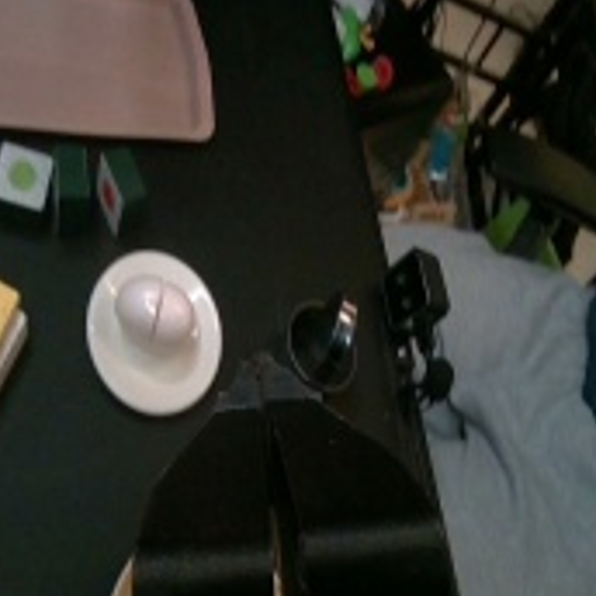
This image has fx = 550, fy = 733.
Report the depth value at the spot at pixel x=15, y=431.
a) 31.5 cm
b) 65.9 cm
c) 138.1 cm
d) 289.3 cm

a

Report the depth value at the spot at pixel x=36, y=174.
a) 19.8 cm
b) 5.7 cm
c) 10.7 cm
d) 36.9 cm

d

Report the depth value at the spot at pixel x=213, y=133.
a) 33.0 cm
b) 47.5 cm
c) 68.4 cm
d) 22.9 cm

b

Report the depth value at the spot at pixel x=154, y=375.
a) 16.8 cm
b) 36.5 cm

b

